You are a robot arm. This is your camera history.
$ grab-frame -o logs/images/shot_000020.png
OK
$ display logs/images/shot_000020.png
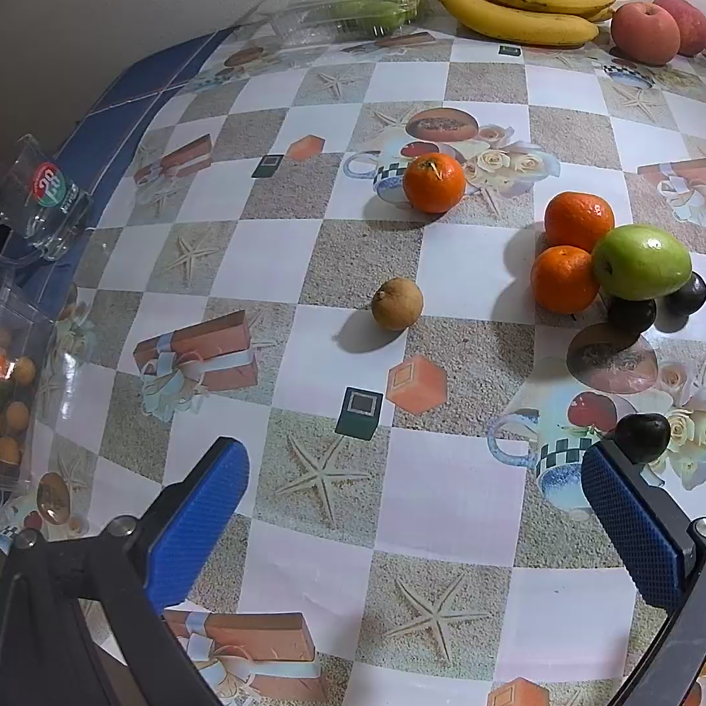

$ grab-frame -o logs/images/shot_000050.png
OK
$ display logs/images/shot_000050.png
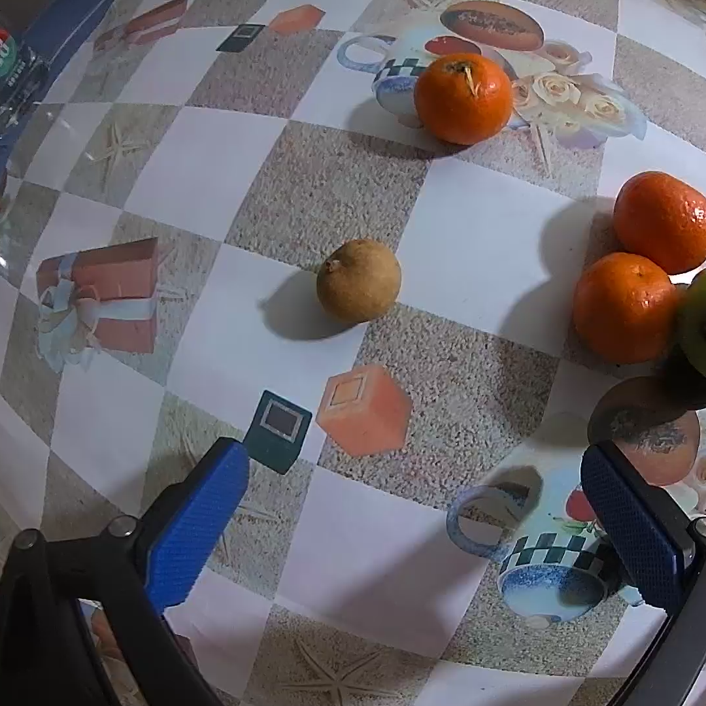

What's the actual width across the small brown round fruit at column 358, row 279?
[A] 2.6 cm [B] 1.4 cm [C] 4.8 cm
[A]
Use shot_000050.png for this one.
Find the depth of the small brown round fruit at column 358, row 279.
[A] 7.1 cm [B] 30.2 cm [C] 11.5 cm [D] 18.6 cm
[C]
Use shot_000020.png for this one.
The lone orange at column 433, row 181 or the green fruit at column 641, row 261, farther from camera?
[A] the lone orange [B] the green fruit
[A]
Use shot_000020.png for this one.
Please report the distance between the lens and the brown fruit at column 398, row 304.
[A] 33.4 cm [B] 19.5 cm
[B]
